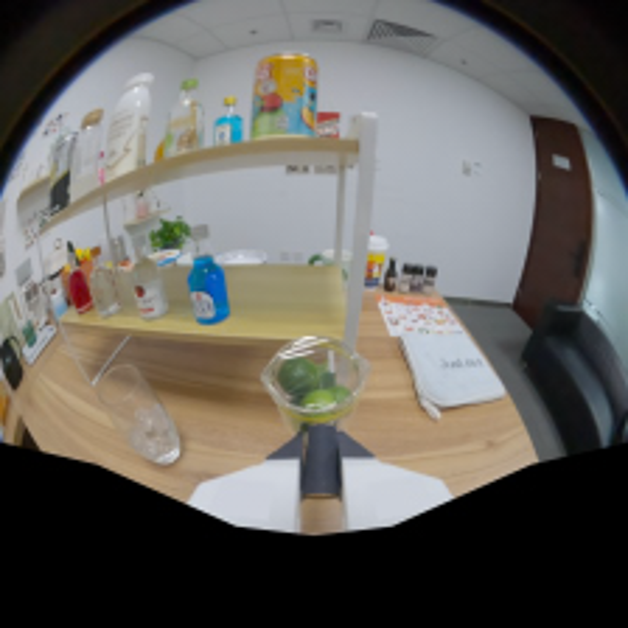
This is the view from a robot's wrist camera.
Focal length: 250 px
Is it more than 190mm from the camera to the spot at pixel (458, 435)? Yes.
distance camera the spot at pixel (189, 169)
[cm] Roughly 18.9cm from the viewpoint.
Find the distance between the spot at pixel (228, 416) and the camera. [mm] It's about 319mm away.
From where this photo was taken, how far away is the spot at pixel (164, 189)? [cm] It's about 145.0cm away.
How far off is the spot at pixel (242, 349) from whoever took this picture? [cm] 45.0cm, roughly.
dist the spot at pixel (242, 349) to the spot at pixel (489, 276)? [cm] approx 258.7cm
